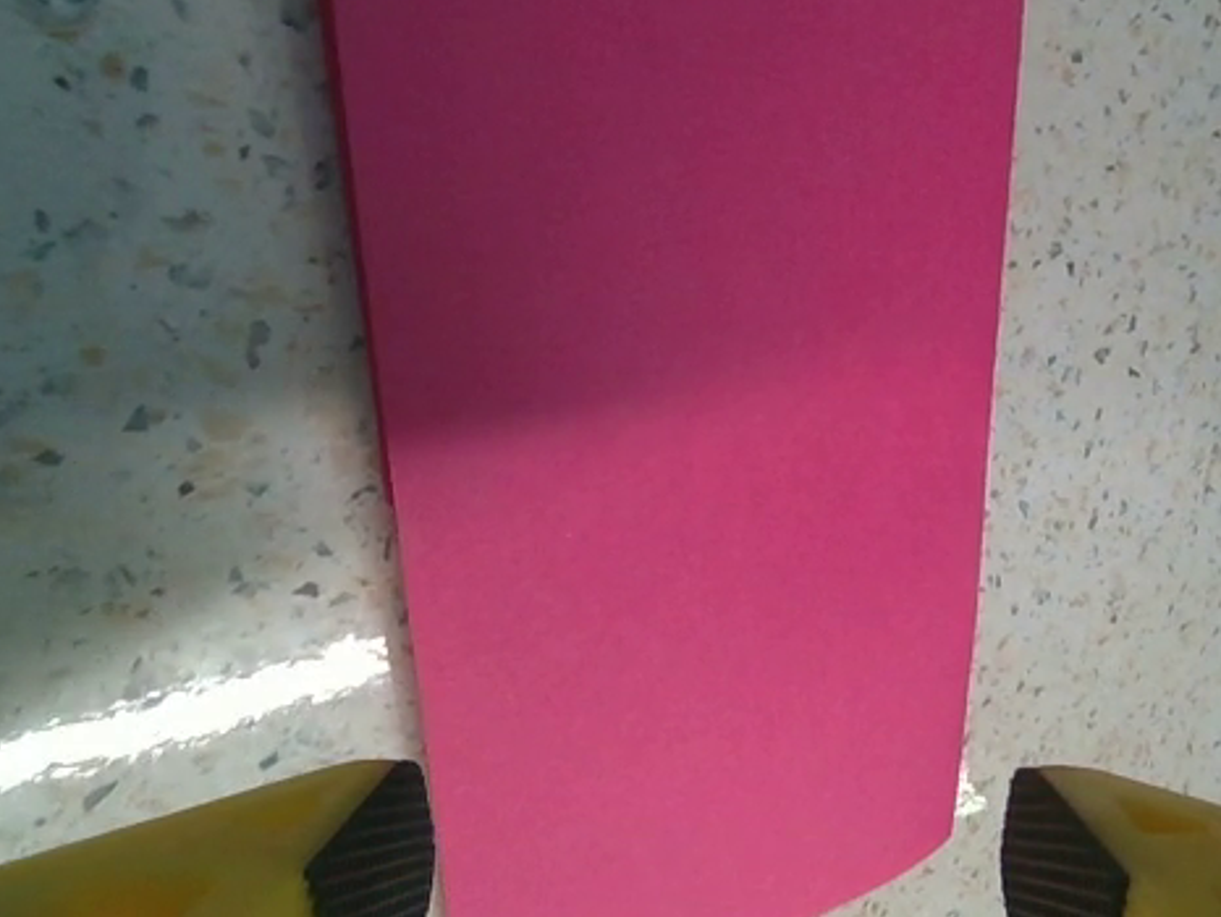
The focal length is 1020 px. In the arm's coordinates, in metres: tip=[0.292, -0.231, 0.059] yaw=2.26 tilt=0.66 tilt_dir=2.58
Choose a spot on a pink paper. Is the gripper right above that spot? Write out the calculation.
Pink paper: pixel (677, 72)
Going straight down, the gripper lands at: (498, 625)
Error right in the picture ≈ 0.025 m
Error up in the picture ≈ 0.067 m
Picture right, in the arm's axes = (cos(yaw), sin(yaw)) = (cos(2.26), sin(2.26)) = (-0.636, 0.772)
Picture up, in the arm's axes = (-sin(yaw), cos(yaw)) = (-0.772, -0.636)
Move = error right × picture right + error up × picture up = 0.025 × (-0.636, 0.772) + 0.067 × (-0.772, -0.636) = (-0.068, -0.023) m
Goal = tip + move = (0.292, -0.231) + (-0.068, -0.023) = (0.224, -0.254) m
Length of the move = √((-0.068)² + (-0.023)²) = 0.072 m
Lined up (within 0.02 m)? 0.072 ≥ 0.02, so no
